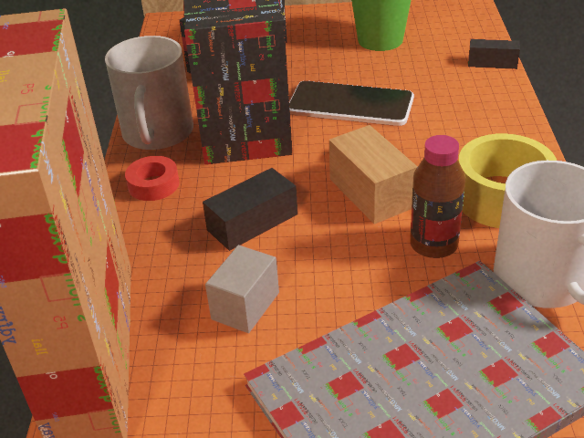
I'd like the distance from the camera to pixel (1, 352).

Approximately 176.5 cm.

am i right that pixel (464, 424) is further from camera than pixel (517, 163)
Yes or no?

No.

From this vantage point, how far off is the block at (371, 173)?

80.2 cm, roughly.

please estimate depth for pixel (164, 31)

The depth is 117.0 cm.

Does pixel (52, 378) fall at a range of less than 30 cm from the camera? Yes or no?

No.

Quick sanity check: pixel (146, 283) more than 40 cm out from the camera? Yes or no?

Yes.

